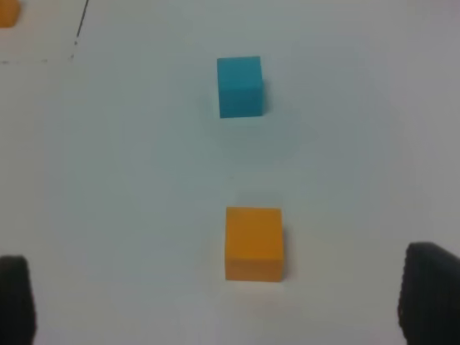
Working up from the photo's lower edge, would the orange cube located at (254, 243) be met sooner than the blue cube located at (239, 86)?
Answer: yes
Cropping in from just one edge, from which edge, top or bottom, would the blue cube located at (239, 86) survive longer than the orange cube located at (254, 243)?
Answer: bottom
